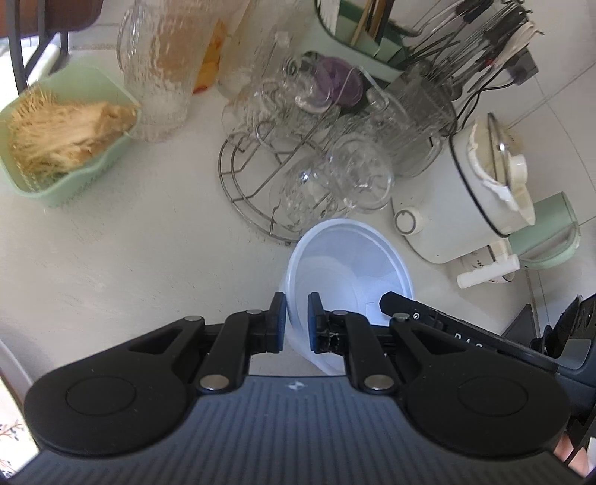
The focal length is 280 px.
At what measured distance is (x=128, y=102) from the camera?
200 millimetres

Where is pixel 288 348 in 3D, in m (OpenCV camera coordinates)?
(-0.008, 0.109, 0.253)

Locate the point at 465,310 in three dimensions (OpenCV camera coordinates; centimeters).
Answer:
(29.8, 13.5, 41.9)

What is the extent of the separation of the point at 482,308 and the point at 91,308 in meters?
0.618

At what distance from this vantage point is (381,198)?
19.9 centimetres

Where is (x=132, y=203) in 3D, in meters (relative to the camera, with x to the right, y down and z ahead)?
(-0.157, -0.030, 0.231)

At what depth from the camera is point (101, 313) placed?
0.599 ft

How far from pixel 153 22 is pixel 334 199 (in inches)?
8.66

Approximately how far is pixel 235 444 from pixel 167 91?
0.914 feet

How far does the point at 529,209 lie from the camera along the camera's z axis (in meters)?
0.315

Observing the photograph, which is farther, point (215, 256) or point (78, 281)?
point (215, 256)

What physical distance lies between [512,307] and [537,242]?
182 millimetres

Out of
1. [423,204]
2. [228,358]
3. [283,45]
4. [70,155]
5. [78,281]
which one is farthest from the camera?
[423,204]

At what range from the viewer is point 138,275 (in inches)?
8.32

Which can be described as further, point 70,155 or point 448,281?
point 448,281

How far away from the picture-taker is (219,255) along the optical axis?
256 mm

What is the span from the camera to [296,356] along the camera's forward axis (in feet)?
0.830

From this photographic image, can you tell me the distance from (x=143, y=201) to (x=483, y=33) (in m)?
0.526

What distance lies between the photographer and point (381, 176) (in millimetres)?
200

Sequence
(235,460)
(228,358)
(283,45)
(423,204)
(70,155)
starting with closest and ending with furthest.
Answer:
(235,460) → (228,358) → (70,155) → (283,45) → (423,204)

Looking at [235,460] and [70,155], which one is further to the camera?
[70,155]

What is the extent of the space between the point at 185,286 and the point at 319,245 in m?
0.125

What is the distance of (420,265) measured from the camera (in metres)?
0.395
